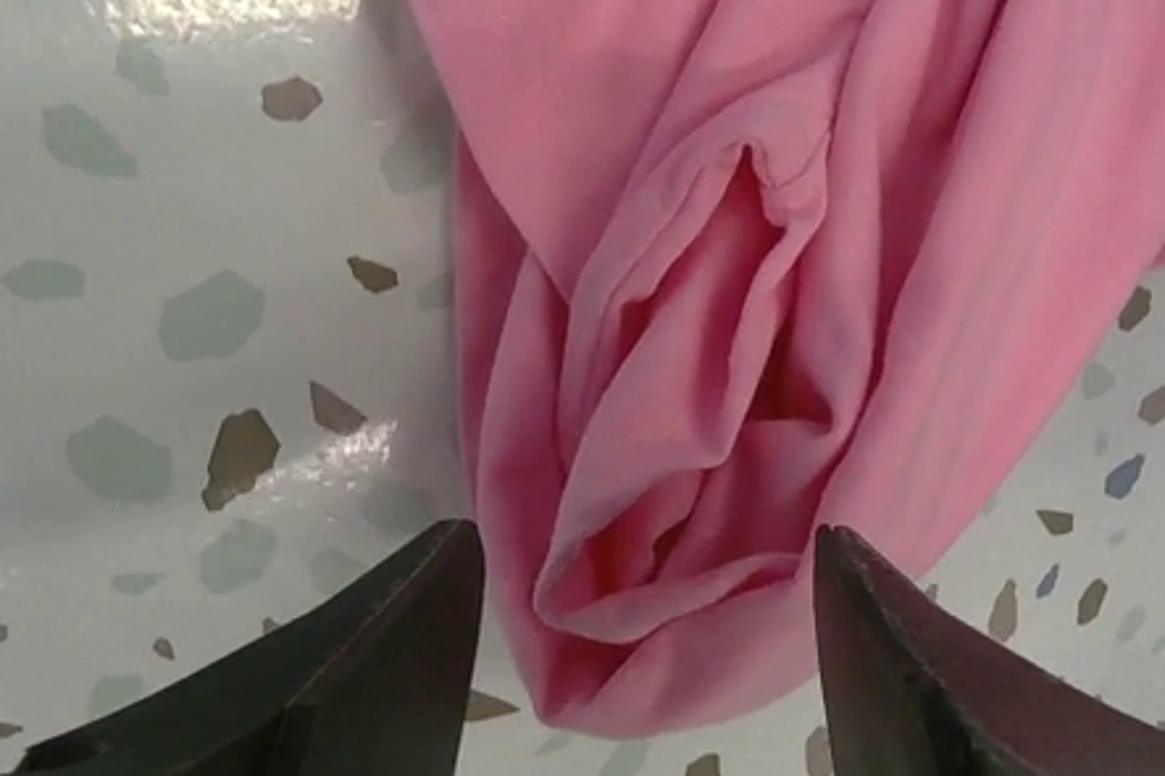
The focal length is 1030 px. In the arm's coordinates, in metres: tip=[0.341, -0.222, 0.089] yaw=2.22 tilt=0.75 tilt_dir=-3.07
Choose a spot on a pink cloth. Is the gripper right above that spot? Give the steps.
Pink cloth: pixel (850, 46)
Going straight down, the gripper lands at: (585, 492)
Gap right in the image ~ 0.063 m
Gap up in the image ~ 0.074 m
Image right, in the arm's axes = (cos(yaw), sin(yaw)) = (cos(2.22), sin(2.22)) = (-0.605, 0.797)
Image up, in the arm's axes = (-sin(yaw), cos(yaw)) = (-0.797, -0.605)
Move = gap right * image right + gap up * image up = 0.063 * (-0.605, 0.797) + 0.074 * (-0.797, -0.605) = (-0.097, 0.005) m
Goal = tip + move = (0.341, -0.222) + (-0.097, 0.005) = (0.244, -0.217) m
Distance to move = sqrt((-0.097)**2 + 0.005**2) = 0.097 m
Lined up (within 0.02 m)? 0.097 >= 0.02, so no
